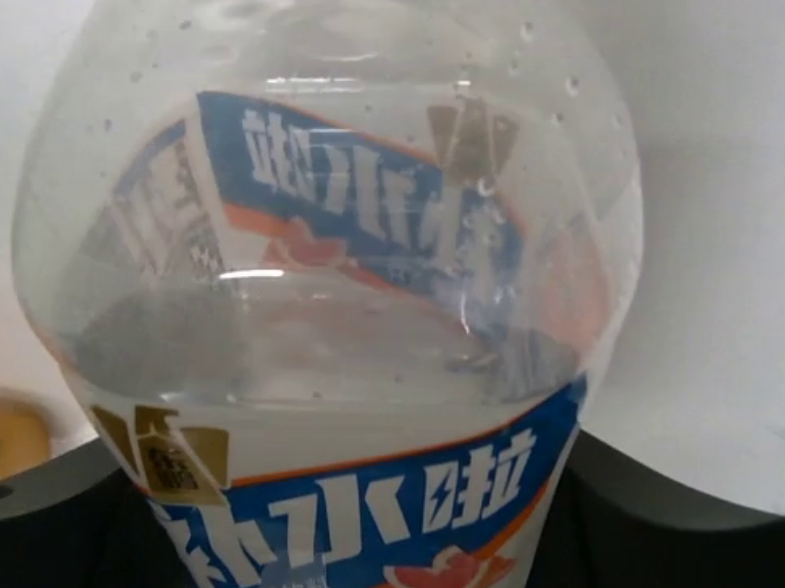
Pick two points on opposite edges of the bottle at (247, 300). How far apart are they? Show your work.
Real size ≈ 15.1 cm
Edge pixels: (21, 300), (629, 300)
Size in pixels = 629 − 21 = 608 px
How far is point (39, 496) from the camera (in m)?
0.08
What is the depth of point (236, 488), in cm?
7.1
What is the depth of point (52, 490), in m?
0.08
